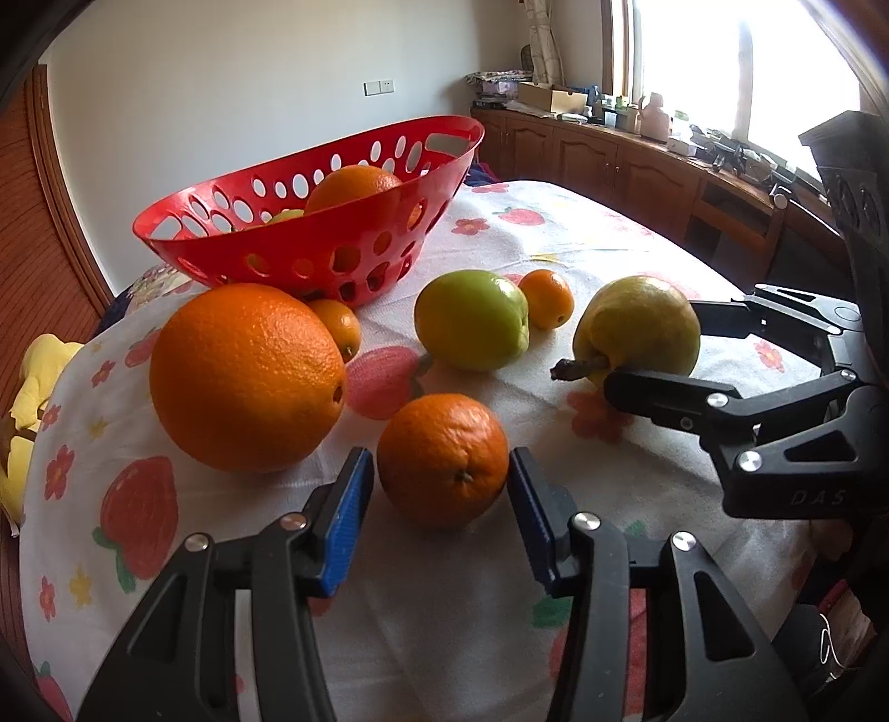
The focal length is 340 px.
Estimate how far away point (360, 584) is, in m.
0.104
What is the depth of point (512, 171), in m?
1.701
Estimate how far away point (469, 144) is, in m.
0.198
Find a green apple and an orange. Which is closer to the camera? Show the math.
Green apple: at (470, 317), depth ≈ 14.2 cm
Orange: at (248, 372), depth ≈ 9.5 cm
Compare the depths: 9.5 < 14.2
Closer to the camera: orange
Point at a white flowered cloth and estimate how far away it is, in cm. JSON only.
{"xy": [436, 627], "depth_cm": 9.2}
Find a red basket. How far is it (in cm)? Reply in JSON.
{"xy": [350, 251], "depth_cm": 15.1}
